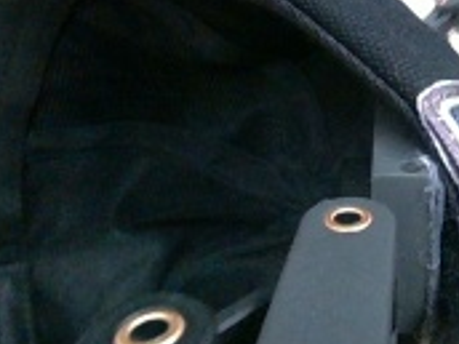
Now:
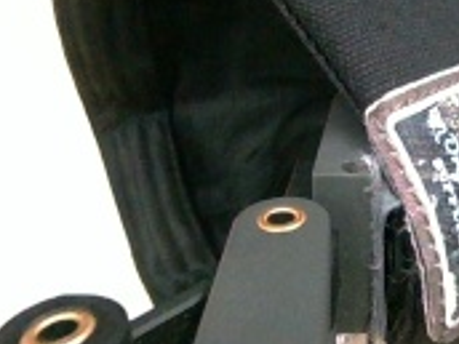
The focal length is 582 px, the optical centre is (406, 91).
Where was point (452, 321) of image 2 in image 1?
moved
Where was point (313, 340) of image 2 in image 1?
on the gripper
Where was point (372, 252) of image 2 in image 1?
on the gripper
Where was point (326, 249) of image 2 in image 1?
on the gripper
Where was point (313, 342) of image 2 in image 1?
on the gripper
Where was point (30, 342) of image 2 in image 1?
on the gripper
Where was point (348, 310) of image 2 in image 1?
on the gripper
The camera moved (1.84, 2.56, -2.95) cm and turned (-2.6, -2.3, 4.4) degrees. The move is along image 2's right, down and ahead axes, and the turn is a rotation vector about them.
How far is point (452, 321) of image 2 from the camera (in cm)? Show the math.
Same point in image 1: it moved, so can't triangulate
Depth by eye ≈ 8.9 cm
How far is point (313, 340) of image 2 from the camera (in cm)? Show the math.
Same point in image 1: it moves with the camera, so can't triangulate
Depth by eye ≈ 5.2 cm
